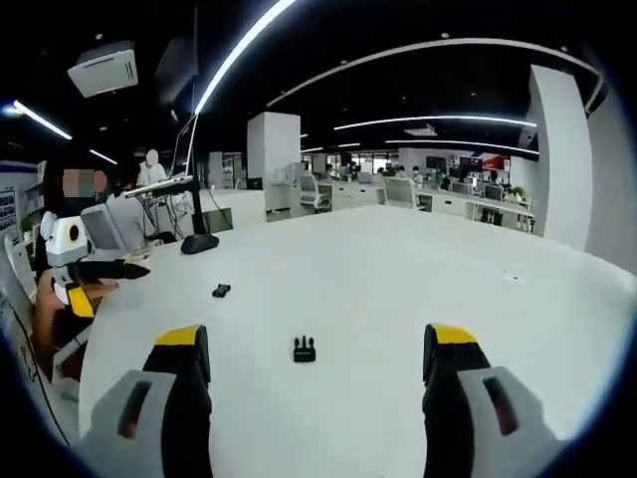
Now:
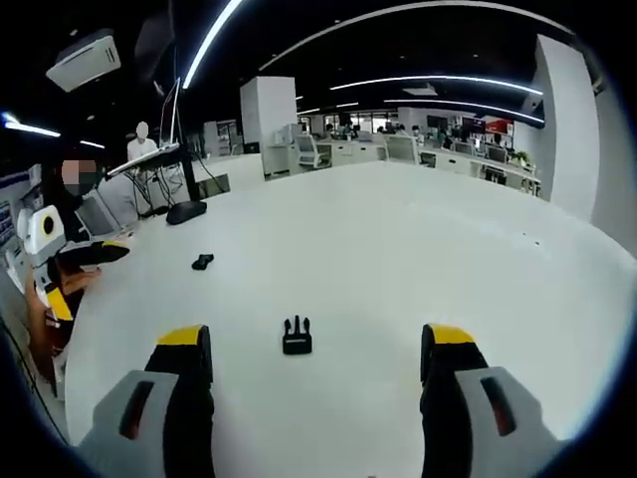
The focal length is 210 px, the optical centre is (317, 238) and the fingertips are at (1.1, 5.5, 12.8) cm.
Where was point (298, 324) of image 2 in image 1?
[304, 341]
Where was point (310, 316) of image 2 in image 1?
[314, 336]
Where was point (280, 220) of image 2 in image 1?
[287, 260]
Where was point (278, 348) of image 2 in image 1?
[288, 359]
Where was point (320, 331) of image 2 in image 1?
[325, 347]
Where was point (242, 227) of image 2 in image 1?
[253, 263]
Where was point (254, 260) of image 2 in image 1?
[266, 292]
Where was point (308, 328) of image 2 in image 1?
[312, 344]
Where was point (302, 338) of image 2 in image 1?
[308, 351]
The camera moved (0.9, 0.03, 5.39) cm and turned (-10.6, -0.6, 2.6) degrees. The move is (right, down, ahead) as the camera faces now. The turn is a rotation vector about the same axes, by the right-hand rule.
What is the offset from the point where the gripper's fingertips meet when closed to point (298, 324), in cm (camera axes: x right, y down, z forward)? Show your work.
In image 1: (304, 341)
Lens distortion: too large to triangulate
Estimated depth ~ 15.2 cm
Right of the camera ~ -1.5 cm
Down from the camera ~ 6.6 cm
Offset = (right, down, depth) - fingertips = (-1.5, 6.6, 15.2) - (1.1, 5.5, 12.8) = (-2.6, 1.1, 2.4) cm
Between the fingers? no
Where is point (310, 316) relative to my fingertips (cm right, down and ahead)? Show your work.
In image 1: (314, 336)
Lens distortion: too large to triangulate
Estimated depth ~ 16.7 cm
Right of the camera ~ -0.7 cm
Down from the camera ~ 6.5 cm
Offset = (right, down, depth) - fingertips = (-0.7, 6.5, 16.7) - (1.1, 5.5, 12.8) = (-1.8, 1.0, 3.9) cm
Between the fingers? no
